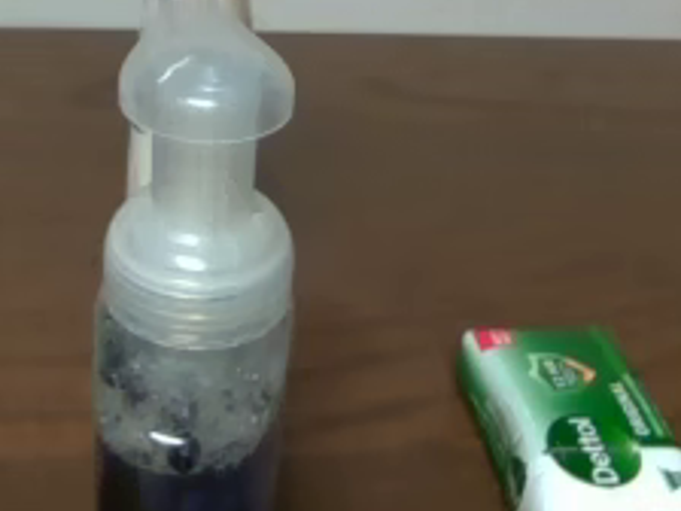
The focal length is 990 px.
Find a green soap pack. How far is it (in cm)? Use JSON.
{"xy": [612, 500], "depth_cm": 28.1}
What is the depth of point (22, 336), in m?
0.367
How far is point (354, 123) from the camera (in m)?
0.529
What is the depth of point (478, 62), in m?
0.607
